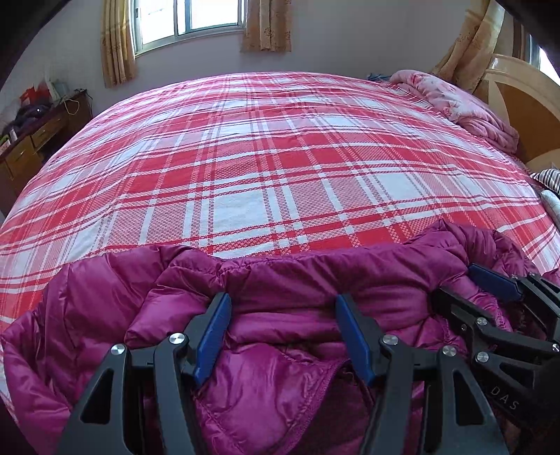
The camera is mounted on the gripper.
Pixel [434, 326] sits 4.0 in from the camera.
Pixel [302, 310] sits 4.3 in from the camera.
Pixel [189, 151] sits 8.8 in from the camera.
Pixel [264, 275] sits 4.4 in from the camera.
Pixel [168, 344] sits 2.6 in from the camera.
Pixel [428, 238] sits 5.3 in from the camera.
